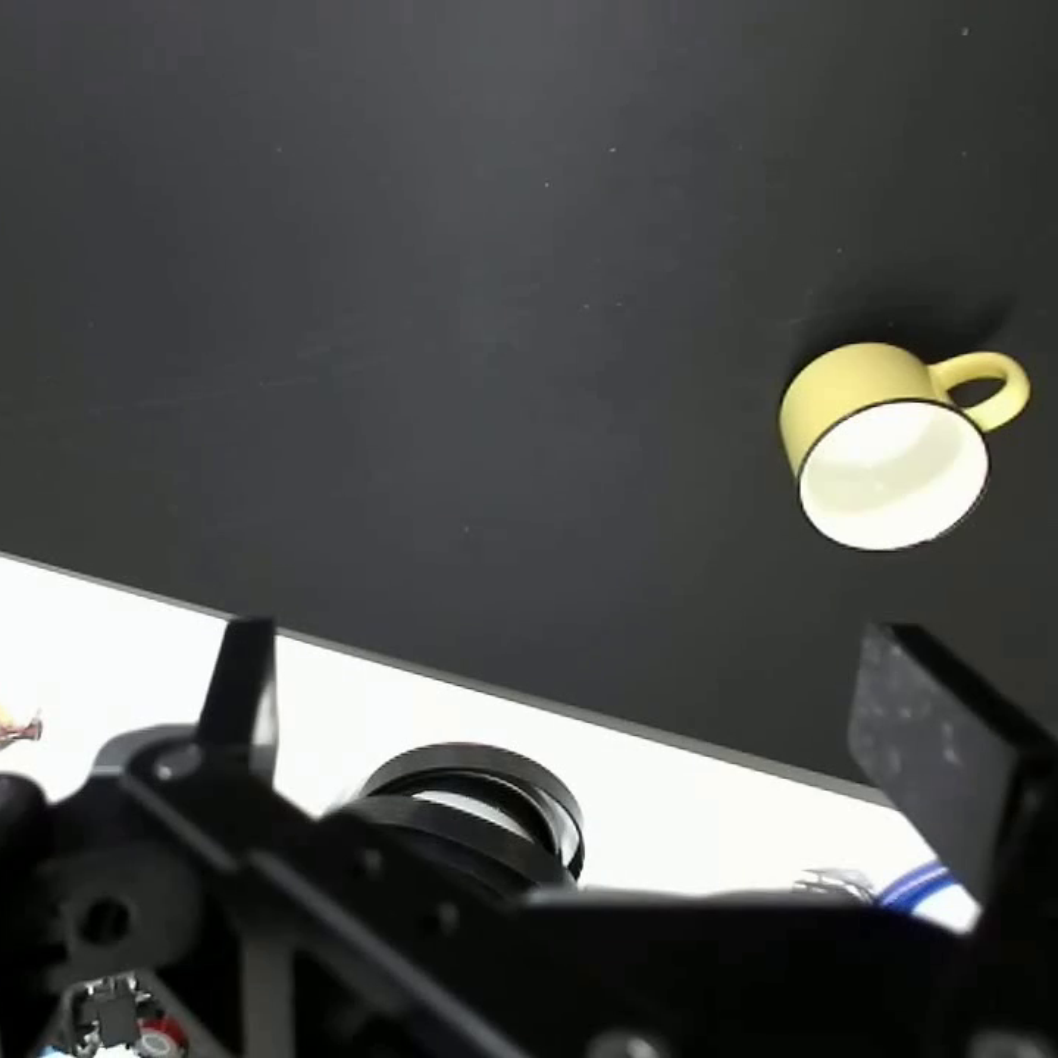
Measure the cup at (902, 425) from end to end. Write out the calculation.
Real size ~ 11.1 cm
Endpoints: (893, 549), (908, 351)
Size in pixels = sqrt((908 - 893)**2 + (549 - 351)**2) = 199 px
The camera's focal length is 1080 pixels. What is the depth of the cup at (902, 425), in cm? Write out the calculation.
Distance = focal length * real size / size in pixels = 1080 * 11.1 / 199 = 60.2 cm
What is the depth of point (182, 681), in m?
0.876
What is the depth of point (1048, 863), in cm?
9.2
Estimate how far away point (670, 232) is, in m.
0.604
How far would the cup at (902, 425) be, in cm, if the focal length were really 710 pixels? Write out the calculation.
Distance = focal length * real size / size in pixels = 710 * 11.1 / 199 = 39.6 cm
